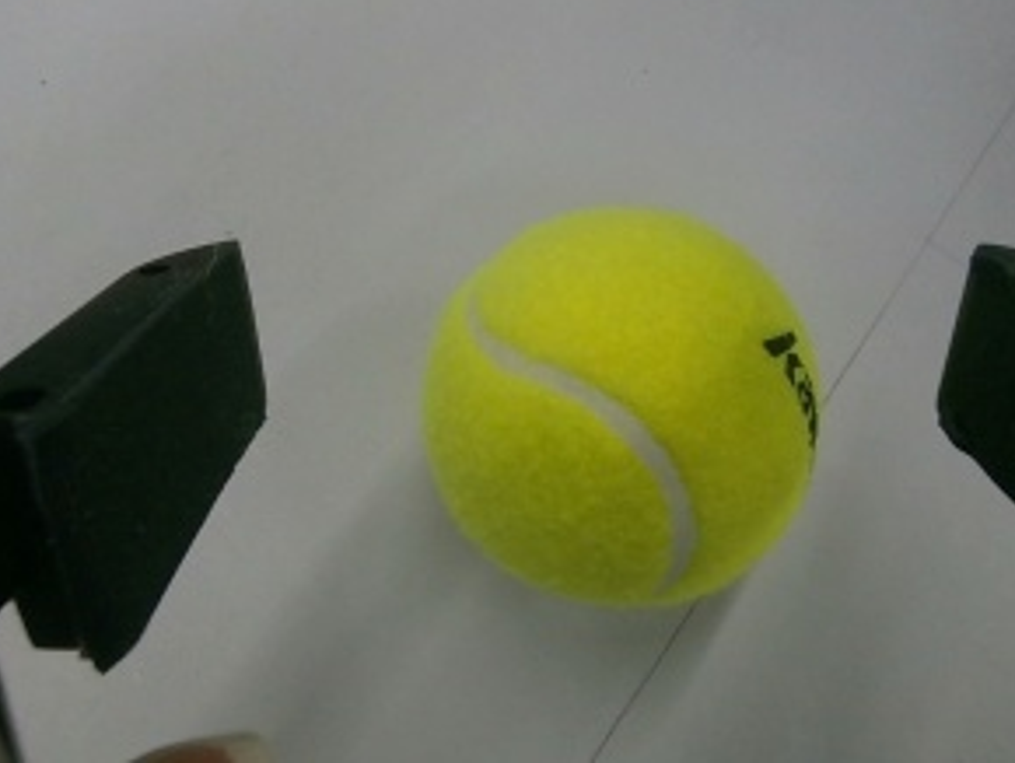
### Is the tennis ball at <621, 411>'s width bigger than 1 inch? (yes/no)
Yes.

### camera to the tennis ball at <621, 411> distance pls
98 millimeters.

